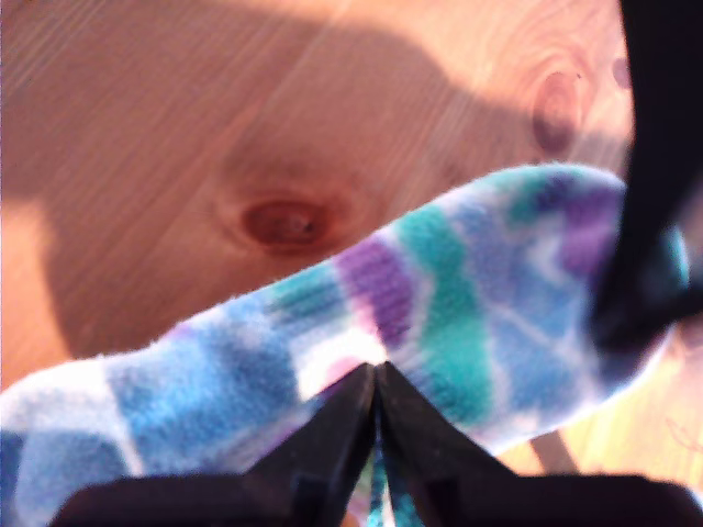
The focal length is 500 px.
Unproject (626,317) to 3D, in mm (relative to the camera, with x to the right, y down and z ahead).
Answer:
(59, 10, 112)

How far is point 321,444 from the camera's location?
89 millimetres

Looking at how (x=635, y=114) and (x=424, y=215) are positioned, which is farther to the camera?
(x=424, y=215)

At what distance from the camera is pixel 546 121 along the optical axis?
0.178 metres

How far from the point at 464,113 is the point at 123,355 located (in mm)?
125

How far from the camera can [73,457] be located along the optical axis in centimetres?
10.6

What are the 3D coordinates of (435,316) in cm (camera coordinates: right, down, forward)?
(2.0, 1.2, 13.6)

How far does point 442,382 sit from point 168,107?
105 millimetres

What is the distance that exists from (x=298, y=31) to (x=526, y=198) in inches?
3.34

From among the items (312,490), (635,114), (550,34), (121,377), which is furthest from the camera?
(550,34)

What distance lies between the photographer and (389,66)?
0.160m

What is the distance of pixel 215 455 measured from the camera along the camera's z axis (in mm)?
117

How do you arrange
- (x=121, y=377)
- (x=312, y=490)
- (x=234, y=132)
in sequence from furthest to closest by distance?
(x=234, y=132)
(x=121, y=377)
(x=312, y=490)

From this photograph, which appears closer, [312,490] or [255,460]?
[312,490]

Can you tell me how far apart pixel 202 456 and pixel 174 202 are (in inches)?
2.50

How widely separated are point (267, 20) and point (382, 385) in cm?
11.2

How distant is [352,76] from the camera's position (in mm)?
154

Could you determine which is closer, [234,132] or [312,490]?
[312,490]

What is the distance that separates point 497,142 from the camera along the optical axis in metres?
0.169

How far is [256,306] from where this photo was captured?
0.410 ft

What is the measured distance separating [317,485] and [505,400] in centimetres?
8.6

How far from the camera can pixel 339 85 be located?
0.152m

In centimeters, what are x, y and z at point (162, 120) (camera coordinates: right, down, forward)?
(-5.3, -4.1, 13.2)
